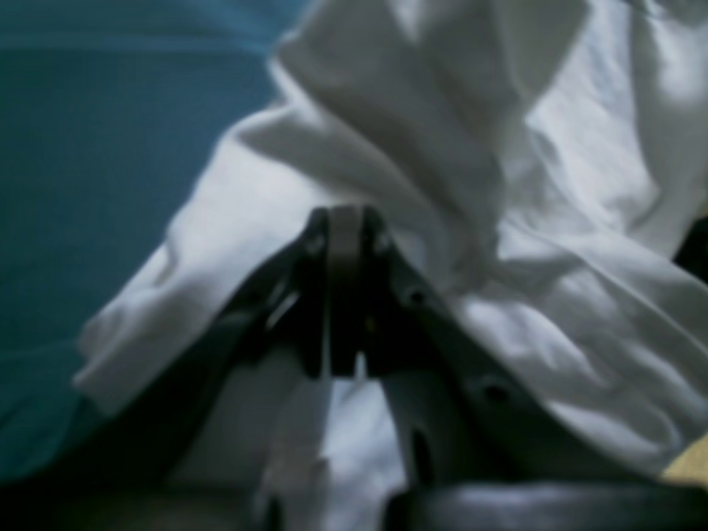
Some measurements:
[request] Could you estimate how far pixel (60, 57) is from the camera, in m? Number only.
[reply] 0.176
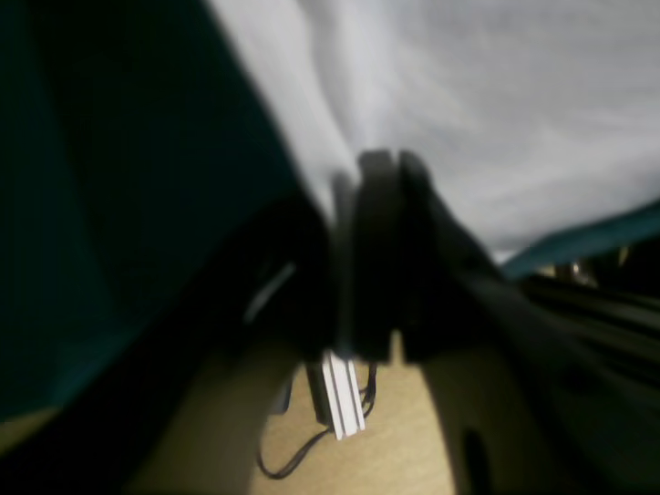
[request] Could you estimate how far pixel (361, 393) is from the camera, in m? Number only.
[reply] 1.027
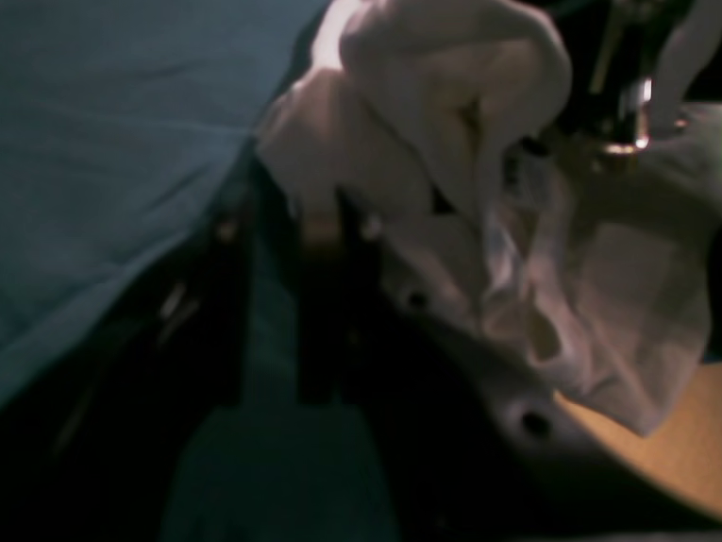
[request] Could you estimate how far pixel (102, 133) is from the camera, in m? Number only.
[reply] 0.189
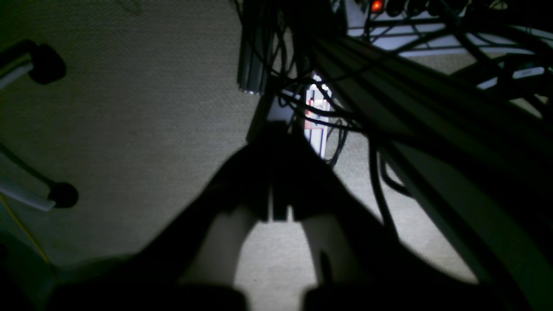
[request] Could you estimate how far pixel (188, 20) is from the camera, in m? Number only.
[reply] 0.549
